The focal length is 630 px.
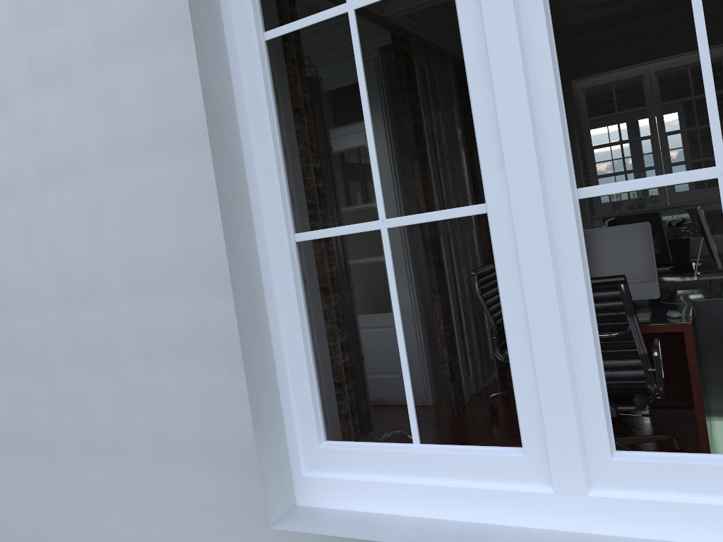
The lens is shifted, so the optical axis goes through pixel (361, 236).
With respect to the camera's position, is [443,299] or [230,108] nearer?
[230,108]

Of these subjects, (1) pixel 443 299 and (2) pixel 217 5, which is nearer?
(2) pixel 217 5

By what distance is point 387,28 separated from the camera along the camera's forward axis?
421 centimetres

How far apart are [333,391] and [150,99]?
184cm

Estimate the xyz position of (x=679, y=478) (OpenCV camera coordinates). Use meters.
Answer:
(0.64, 0.49, 1.25)

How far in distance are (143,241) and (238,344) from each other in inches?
19.7

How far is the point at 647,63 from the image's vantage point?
261 inches

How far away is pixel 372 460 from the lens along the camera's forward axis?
1.59 meters

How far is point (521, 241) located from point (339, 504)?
85 centimetres

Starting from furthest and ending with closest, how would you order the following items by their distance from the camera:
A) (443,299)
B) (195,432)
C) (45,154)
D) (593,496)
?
1. (443,299)
2. (45,154)
3. (195,432)
4. (593,496)

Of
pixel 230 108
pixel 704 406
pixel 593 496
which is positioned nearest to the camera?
pixel 593 496

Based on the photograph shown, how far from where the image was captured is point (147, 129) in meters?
2.04

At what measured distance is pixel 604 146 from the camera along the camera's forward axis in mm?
6824

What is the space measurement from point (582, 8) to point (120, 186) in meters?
4.46

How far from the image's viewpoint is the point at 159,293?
6.81 feet

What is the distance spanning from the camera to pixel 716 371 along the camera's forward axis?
3.50 m

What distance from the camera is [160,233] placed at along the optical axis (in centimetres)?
205

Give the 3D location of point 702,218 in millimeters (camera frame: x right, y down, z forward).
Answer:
(2233, -115, 4089)

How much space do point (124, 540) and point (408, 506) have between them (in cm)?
128

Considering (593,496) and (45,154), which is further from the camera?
(45,154)

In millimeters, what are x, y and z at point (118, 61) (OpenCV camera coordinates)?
(-808, -581, 2083)

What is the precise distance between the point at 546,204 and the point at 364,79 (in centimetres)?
55

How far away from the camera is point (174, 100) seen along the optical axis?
1.98 m
